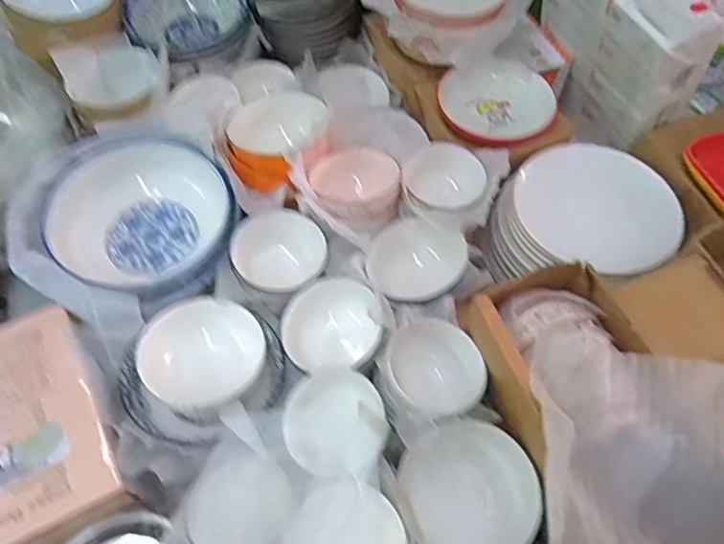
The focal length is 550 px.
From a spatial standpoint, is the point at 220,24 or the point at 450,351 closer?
the point at 450,351

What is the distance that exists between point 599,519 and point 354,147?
543 mm

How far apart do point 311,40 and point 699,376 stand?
77.4cm

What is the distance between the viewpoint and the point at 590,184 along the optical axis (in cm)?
81.2

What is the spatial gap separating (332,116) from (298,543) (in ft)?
1.728

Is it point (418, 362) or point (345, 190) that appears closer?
point (418, 362)

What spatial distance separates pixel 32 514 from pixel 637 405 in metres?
0.607

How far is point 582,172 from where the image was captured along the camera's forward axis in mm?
812

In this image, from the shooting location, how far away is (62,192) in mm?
757

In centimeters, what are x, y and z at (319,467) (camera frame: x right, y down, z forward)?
(-4.4, 20.3, 56.7)

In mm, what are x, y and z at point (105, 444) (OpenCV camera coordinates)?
(-275, 186, 588)

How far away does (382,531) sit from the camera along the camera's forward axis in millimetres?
527

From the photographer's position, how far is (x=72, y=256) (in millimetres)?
746

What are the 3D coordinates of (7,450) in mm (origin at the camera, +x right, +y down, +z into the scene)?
(-378, 190, 583)

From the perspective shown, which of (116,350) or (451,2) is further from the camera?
(451,2)

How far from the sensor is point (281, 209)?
2.493 ft

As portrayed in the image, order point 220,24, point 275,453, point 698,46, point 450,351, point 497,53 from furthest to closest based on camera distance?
point 220,24 > point 497,53 > point 698,46 > point 450,351 > point 275,453

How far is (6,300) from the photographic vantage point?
84.6 centimetres

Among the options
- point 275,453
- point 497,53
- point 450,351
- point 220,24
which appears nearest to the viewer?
point 275,453

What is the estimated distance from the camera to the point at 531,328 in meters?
0.598

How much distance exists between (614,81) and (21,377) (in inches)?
35.93

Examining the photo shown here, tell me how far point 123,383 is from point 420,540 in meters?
0.383

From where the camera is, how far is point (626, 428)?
0.519m
